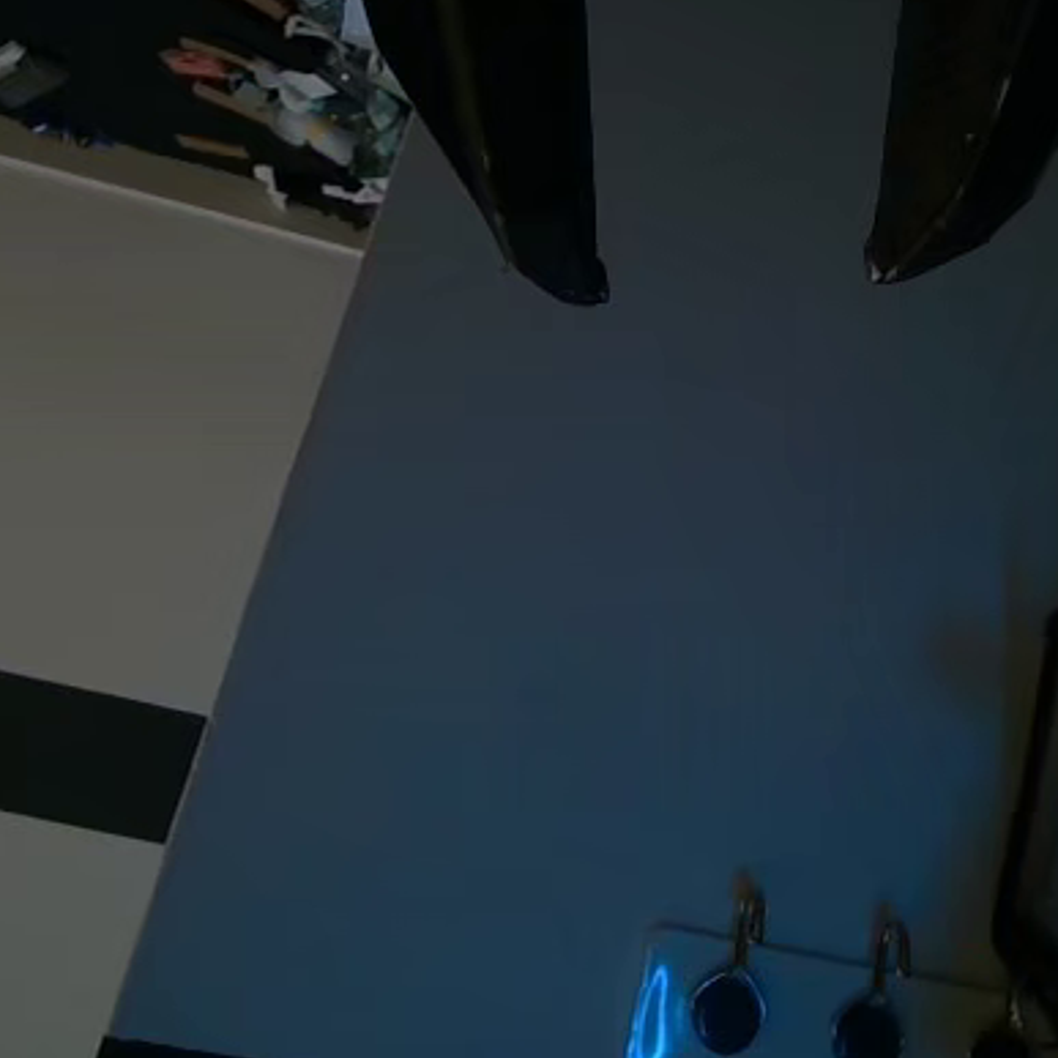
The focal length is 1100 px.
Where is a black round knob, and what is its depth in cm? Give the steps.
Position in the image: (728, 1007)
Endpoints: (694, 1029), (758, 998)
Size in the image = √((758 − 694)² + (1029 − 998)²) = 71 px
True size ≈ 2.2 cm
Distance from the camera = focal length × true size ÷ size in the image = 1100 × 2.2 ÷ 71 = 34.1 cm
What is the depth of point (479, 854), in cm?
34.3
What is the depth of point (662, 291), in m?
0.394
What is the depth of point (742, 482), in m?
0.387
